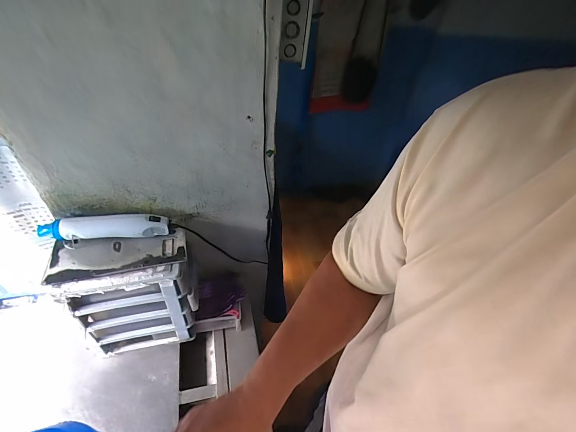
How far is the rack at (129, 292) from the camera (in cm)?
64.4
